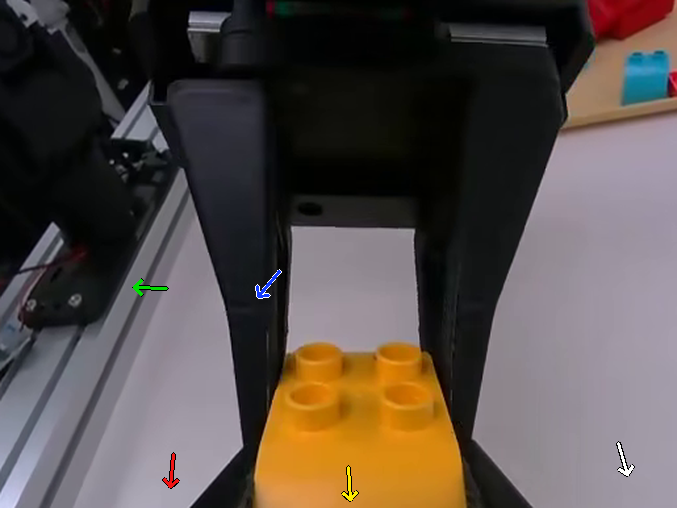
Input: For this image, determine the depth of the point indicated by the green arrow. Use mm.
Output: 402 millimeters.
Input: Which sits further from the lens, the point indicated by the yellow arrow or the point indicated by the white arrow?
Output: The point indicated by the white arrow.
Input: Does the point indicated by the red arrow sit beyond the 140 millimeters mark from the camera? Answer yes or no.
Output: Yes.
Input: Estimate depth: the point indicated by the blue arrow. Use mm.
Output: 97 millimeters.
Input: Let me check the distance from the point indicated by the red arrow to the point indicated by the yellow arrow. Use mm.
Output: 274 millimeters.
